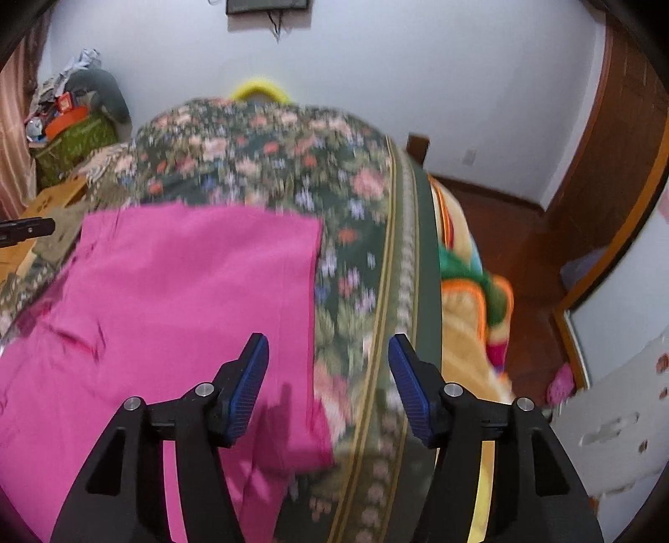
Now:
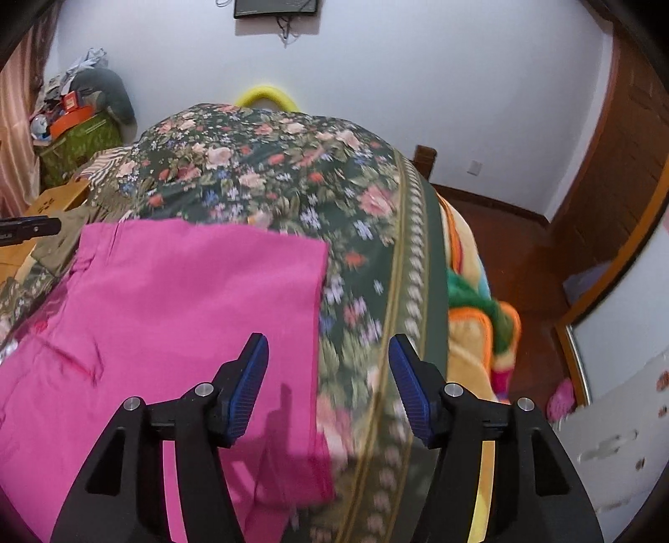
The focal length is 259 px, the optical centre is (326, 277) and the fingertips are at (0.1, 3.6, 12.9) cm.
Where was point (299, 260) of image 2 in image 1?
[295, 235]
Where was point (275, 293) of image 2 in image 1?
[272, 267]
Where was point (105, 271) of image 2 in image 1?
[106, 256]
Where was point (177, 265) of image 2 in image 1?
[177, 246]
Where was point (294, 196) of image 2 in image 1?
[289, 180]
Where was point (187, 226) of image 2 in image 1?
[186, 210]
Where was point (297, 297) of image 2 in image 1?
[293, 270]
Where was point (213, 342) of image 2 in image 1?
[212, 314]
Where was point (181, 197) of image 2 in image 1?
[180, 185]
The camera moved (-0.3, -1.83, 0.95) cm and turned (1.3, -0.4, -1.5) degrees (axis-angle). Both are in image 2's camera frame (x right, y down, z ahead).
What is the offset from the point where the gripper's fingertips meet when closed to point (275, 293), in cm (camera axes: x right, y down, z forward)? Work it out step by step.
In image 1: (272, 267)
Lens distortion: small
Without the rotation = (272, 267) rotated by (-1.3, 0.4, 1.5) degrees = (274, 272)
Disparity in y = 272 - 293 = -21 px
Pixels from centre = 272 - 277 = -5 px
Depth = (focal length × move down - pixels from centre × move ahead) / disparity = (259 × (-1.83) - (-5) × 0.95) / (-21) = (-473.97 - (-4.75)) / (-21) = -469.22 / (-21) = 22.3 cm
Right of the camera = (x - centre x) × depth / focal length = (275 - 326) × 22.3 / 259 = -4.4 cm
Down from the camera = (y - centre y) × depth / focal length = (293 - 277) × 22.3 / 259 = 1.4 cm
Offset = (right, down, depth) - fingertips = (-4.4, 1.4, 22.3) - (0.1, 3.6, 12.9) = (-4.5, -2.2, 9.4) cm
Between the fingers? no
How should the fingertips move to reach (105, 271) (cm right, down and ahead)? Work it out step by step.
In image 1: (106, 256)
Lens distortion: too large to triangulate
Depth ≈ 19.6 cm
Right of the camera ≈ -23.0 cm
Down from the camera ≈ -0.6 cm
Offset = (right, down, depth) - fingertips = (-23.0, -0.6, 19.6) - (0.1, 3.6, 12.9) = (-23.1, -4.2, 6.7) cm
Between the fingers? no
